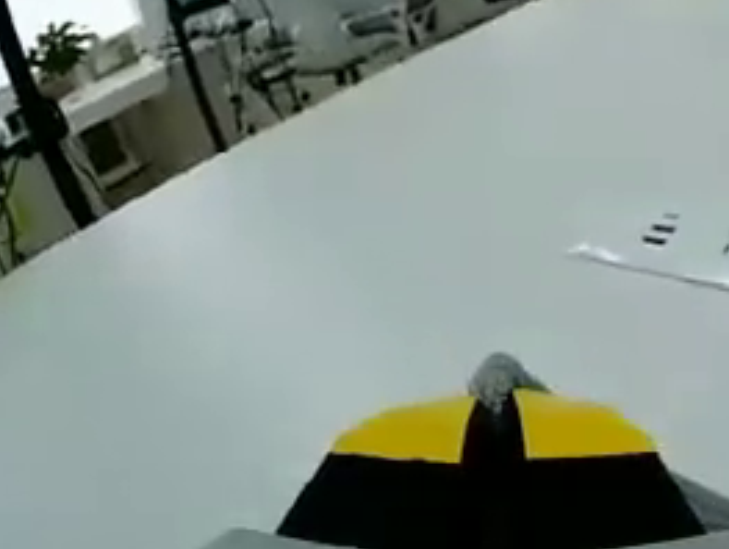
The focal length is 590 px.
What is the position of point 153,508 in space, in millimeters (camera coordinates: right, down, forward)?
(-90, 101, 224)

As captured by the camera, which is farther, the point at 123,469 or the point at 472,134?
the point at 472,134

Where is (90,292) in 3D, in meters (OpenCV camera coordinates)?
(-0.216, 0.024, 0.430)

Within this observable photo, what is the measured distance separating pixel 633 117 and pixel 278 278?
26.3 cm

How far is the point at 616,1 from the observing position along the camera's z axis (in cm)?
68.7

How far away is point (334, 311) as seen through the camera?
0.305 meters

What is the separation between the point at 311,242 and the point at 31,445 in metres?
0.220

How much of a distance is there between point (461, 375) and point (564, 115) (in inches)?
10.48

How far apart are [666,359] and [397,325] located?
0.406 feet

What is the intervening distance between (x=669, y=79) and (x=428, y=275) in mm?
280

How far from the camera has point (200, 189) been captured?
1.805 feet

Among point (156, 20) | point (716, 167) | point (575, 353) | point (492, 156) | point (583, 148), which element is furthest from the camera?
point (156, 20)

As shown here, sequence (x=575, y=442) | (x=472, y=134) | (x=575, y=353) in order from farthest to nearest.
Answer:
(x=472, y=134)
(x=575, y=353)
(x=575, y=442)

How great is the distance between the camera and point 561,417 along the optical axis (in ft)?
0.337

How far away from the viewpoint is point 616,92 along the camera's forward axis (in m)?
0.416

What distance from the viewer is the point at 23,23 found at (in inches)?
145.74

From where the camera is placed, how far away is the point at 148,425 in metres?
0.272

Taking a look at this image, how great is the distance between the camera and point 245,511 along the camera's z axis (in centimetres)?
21.1

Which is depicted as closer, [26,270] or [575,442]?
[575,442]

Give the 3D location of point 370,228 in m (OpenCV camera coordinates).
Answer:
(0.004, -0.028, 0.368)

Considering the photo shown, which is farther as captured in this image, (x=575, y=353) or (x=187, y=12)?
(x=187, y=12)

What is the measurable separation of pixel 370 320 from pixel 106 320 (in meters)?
0.202

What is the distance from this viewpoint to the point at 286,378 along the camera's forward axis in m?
0.272
